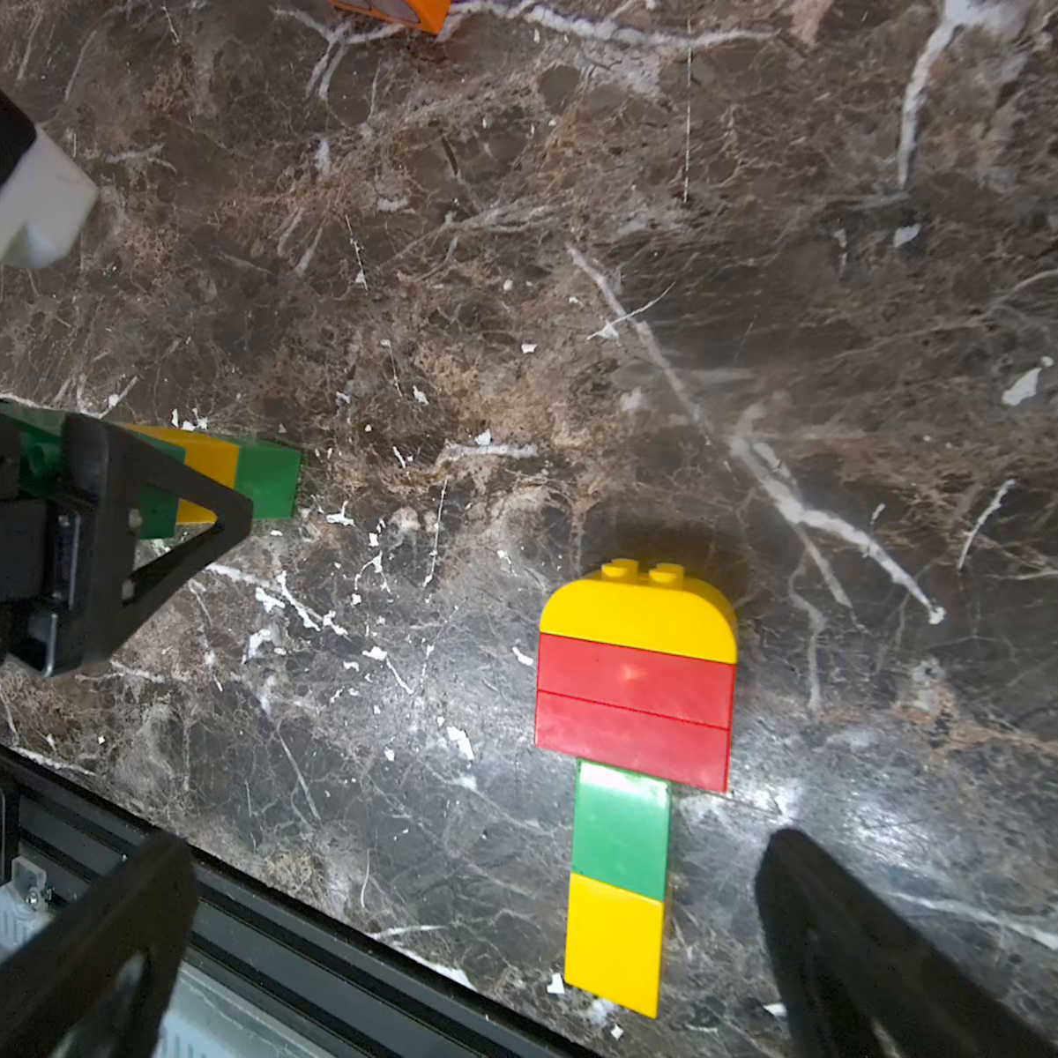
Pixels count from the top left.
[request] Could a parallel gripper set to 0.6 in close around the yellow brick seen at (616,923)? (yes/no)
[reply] No
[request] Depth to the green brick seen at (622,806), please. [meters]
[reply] 0.198 m from the camera.
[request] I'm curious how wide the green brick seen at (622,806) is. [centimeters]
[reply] 3.1 cm
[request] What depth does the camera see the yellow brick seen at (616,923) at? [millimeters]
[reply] That's 201 mm.
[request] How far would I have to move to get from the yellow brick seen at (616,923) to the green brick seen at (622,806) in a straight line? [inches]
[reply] Around 1.5 in, point to point.
